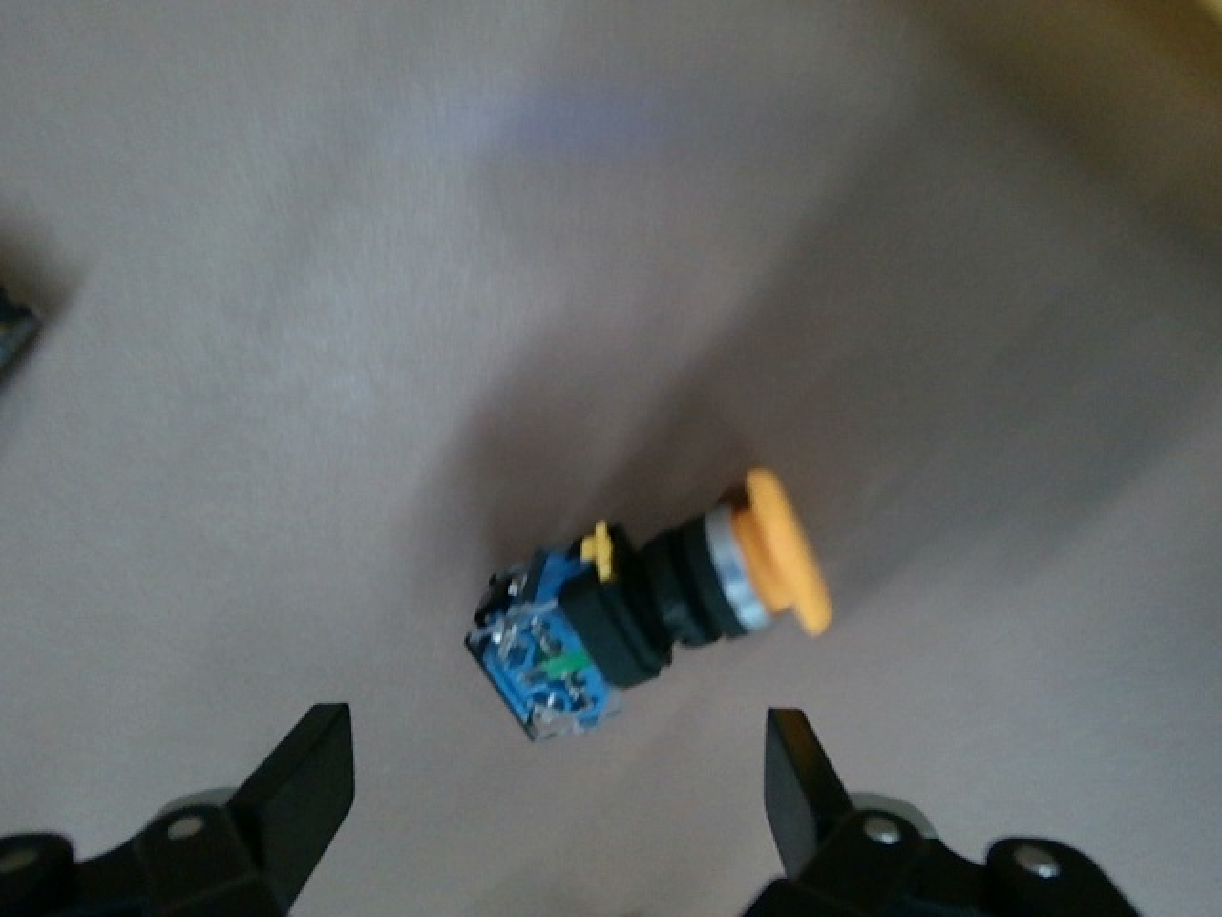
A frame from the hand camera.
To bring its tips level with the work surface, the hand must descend 37 millimeters.
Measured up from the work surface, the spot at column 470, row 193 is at 0 millimeters.
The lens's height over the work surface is 167 millimeters.
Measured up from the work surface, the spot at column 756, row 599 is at 30 millimeters.
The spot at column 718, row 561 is 26 millimeters above the work surface.
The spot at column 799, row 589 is 33 millimeters above the work surface.
